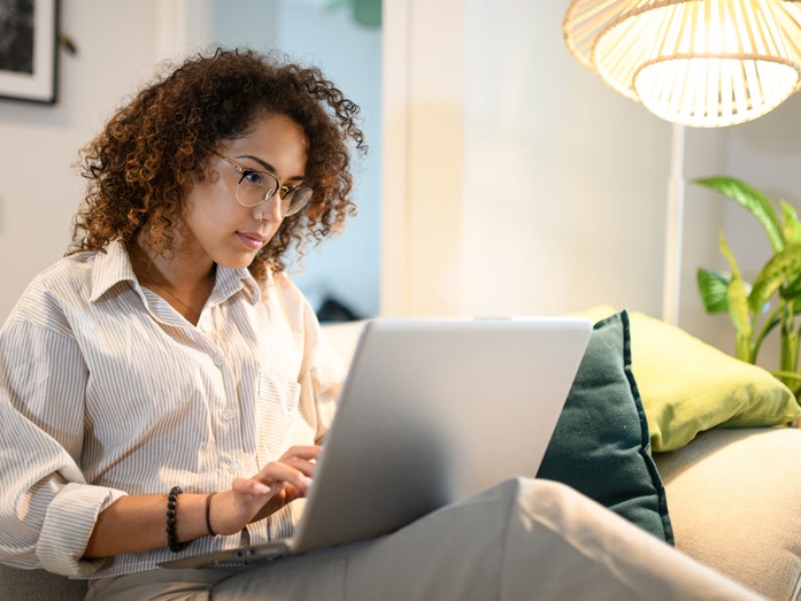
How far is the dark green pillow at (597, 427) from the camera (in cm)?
128.6
